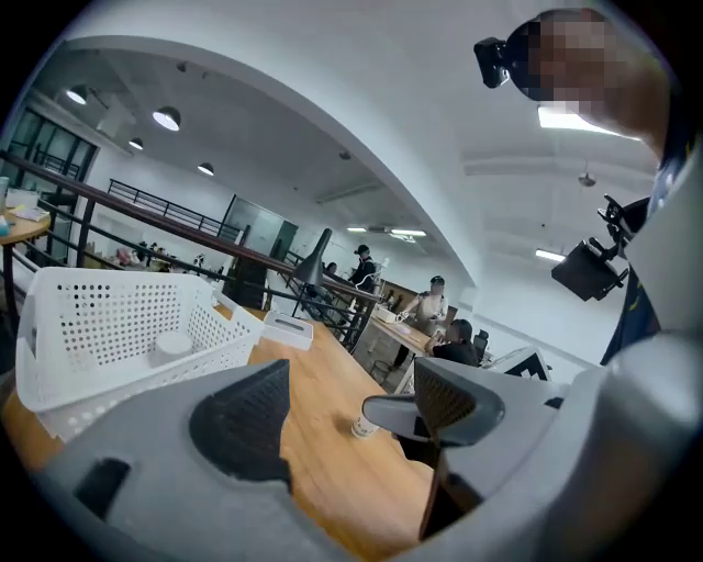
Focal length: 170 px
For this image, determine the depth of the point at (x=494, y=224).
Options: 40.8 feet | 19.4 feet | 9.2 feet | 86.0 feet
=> 9.2 feet
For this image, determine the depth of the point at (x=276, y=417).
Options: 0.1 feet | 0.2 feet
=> 0.2 feet
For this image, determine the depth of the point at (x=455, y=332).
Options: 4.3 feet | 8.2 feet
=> 4.3 feet
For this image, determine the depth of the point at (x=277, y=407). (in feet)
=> 0.2 feet
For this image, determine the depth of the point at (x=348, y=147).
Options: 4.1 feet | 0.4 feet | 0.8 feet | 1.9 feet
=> 4.1 feet
